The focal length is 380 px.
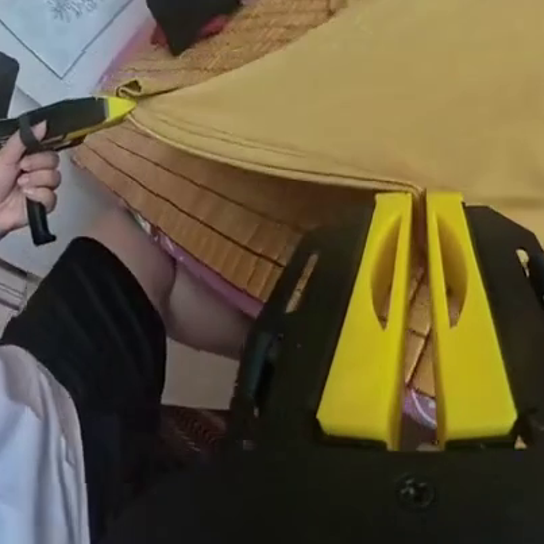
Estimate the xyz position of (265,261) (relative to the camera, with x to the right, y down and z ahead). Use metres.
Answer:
(-0.006, -0.009, 0.347)

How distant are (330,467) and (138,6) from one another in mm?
1343

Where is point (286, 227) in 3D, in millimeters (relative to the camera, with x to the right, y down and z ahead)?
(13, -39, 343)

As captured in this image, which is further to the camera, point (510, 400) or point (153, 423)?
point (153, 423)

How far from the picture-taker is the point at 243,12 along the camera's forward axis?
0.636 metres

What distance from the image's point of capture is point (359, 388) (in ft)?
0.224

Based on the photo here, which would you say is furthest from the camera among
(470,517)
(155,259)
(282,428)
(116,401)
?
(155,259)

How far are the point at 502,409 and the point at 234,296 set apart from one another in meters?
0.338

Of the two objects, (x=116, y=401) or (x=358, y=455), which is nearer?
(x=358, y=455)

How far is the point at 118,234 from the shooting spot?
1.770 ft

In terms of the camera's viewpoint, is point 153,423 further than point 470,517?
Yes

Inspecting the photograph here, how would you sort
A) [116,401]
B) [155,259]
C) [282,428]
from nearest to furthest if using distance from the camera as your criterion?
[282,428] → [116,401] → [155,259]

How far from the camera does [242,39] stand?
1.897 ft

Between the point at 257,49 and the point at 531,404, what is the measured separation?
23.58 inches

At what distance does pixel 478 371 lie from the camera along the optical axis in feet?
0.203

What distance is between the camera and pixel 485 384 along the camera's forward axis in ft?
0.197

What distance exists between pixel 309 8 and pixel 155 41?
1.474ft

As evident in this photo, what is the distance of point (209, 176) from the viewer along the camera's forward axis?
1.478 ft

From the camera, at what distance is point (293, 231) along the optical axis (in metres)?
0.337

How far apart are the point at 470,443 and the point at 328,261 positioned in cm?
5.3

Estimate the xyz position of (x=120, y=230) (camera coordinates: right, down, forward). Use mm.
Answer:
(-220, -51, 547)

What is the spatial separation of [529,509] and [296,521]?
0.106 ft

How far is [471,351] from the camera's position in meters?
0.065
